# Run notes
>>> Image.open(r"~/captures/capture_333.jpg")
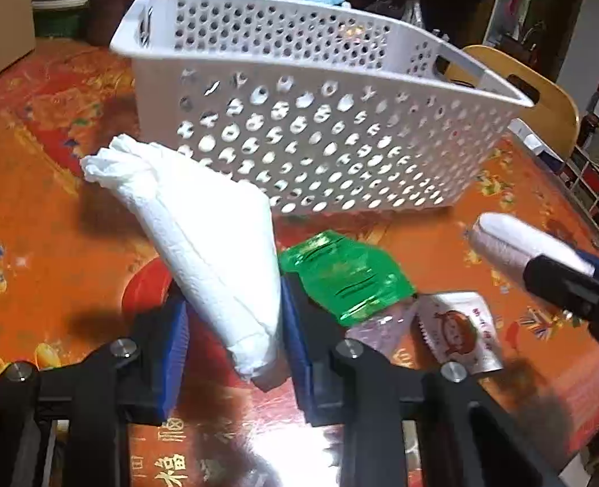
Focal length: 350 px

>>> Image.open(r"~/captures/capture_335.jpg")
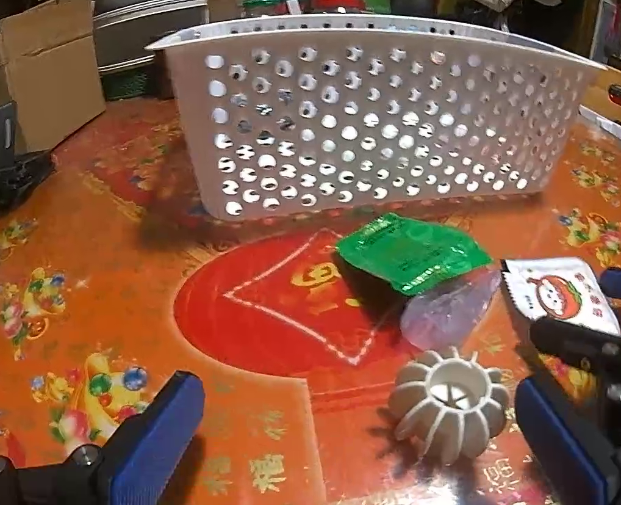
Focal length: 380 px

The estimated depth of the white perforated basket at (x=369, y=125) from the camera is 21.7 cm.
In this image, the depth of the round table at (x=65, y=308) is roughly 20.5 cm.
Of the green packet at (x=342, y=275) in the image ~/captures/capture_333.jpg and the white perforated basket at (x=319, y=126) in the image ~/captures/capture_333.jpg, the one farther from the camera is the green packet.
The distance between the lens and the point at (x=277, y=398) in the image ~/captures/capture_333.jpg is 17.8 cm.
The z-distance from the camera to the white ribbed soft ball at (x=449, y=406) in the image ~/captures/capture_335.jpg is 12.1 cm.
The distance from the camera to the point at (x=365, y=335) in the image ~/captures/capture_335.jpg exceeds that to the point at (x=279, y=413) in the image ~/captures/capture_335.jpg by 3.3 cm.
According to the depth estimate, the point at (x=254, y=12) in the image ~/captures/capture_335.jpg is 56.4 cm from the camera.
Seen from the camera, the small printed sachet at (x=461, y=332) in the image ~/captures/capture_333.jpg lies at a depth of 21.6 cm.
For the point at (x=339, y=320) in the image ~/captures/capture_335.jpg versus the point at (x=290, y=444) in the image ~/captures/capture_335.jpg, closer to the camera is the point at (x=290, y=444) in the image ~/captures/capture_335.jpg.
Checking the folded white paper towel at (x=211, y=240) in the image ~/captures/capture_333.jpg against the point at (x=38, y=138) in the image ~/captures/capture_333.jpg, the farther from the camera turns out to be the point at (x=38, y=138) in the image ~/captures/capture_333.jpg.
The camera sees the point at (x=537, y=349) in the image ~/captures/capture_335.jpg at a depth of 14.9 cm.
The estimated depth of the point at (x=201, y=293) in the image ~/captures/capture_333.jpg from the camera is 9.0 cm.
